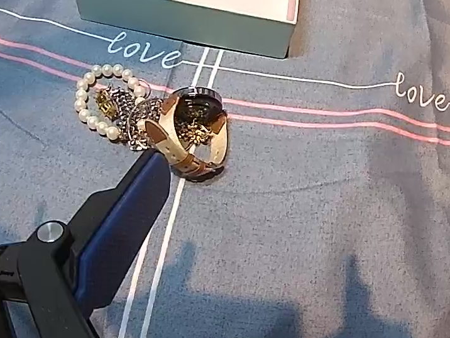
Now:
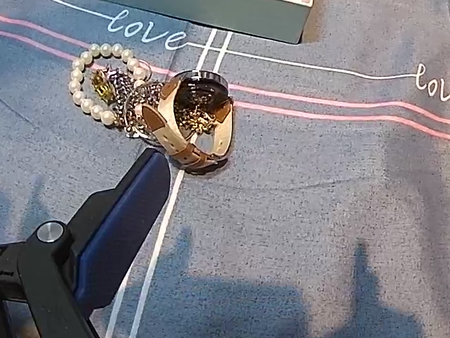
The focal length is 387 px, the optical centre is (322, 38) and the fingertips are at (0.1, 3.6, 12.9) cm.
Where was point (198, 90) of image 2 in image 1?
[195, 105]
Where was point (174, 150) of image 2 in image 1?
[175, 160]
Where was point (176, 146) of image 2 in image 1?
[177, 156]
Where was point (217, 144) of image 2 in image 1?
[214, 153]
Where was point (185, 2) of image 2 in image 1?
[178, 24]
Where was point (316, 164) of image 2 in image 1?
[305, 169]
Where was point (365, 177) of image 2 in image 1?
[350, 179]
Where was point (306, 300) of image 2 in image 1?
[300, 292]
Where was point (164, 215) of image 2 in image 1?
[168, 219]
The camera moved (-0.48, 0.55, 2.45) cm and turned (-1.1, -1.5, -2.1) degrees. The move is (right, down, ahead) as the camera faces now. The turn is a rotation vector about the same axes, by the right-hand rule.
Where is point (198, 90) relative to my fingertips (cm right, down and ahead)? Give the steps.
Same point in image 1: (195, 105)
Lens distortion: small
With the camera's turn undone = (195, 105) rotated by (1.1, 1.5, 2.1) degrees = (204, 92)
Shift in x = 204 - 198 = 6 px, too small to triangulate
Depth ≈ 24.4 cm
Right of the camera ≈ -8.1 cm
Down from the camera ≈ 3.4 cm
From the fingertips = (right, down, depth) - fingertips = (-8.1, 3.4, 24.4) - (0.1, 3.6, 12.9) = (-8.2, -0.2, 11.5) cm
Would the fingertips close on that exact spot? no
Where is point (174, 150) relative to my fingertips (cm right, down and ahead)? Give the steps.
Same point in image 1: (175, 160)
Lens distortion: too large to triangulate
Depth ≈ 21.2 cm
Right of the camera ≈ -8.8 cm
Down from the camera ≈ 6.7 cm
From the fingertips = (right, down, depth) - fingertips = (-8.8, 6.7, 21.2) - (0.1, 3.6, 12.9) = (-8.9, 3.1, 8.3) cm
Would the fingertips close on that exact spot? no
